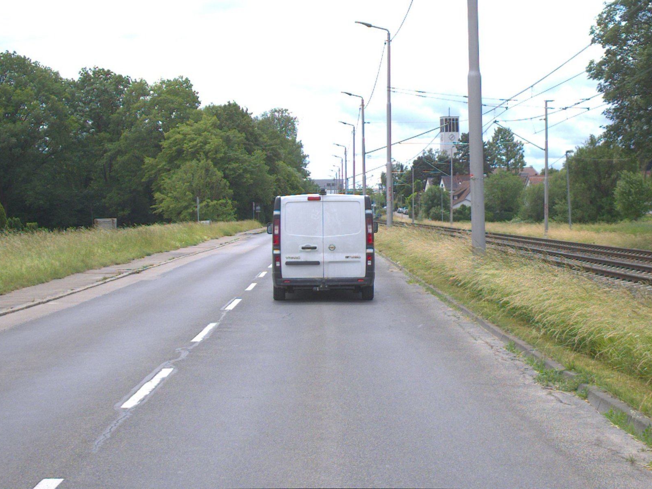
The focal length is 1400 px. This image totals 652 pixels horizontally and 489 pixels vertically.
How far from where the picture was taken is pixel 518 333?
56.6ft

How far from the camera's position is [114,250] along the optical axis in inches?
1808

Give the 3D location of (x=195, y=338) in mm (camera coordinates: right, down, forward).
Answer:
(-1615, 1151, 17325)

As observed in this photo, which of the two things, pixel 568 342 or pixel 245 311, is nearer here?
pixel 568 342

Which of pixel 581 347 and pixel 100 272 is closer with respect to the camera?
pixel 581 347

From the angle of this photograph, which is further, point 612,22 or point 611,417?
point 612,22

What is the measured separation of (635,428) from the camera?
395 inches

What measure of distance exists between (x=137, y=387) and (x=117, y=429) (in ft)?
8.18

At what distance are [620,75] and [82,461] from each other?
192ft

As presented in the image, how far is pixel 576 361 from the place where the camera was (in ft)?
44.2

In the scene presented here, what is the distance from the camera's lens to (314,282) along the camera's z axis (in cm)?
2402

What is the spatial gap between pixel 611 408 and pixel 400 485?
3.52 metres

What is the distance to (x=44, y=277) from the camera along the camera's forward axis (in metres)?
32.1

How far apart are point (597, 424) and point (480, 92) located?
13.8m

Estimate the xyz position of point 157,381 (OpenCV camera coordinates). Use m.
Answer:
(-1.54, 1.25, 12.81)

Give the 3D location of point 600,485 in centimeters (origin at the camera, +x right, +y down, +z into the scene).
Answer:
(158, 138, 806)

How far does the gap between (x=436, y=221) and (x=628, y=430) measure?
31516 millimetres

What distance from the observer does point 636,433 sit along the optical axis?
9.86 meters

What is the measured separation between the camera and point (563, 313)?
47.9 ft

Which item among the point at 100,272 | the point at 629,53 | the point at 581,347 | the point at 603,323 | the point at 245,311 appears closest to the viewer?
the point at 603,323

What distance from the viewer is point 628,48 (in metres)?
64.7

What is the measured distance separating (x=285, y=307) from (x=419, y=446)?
45.4 ft

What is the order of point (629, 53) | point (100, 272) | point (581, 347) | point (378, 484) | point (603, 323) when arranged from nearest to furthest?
point (378, 484) → point (603, 323) → point (581, 347) → point (100, 272) → point (629, 53)
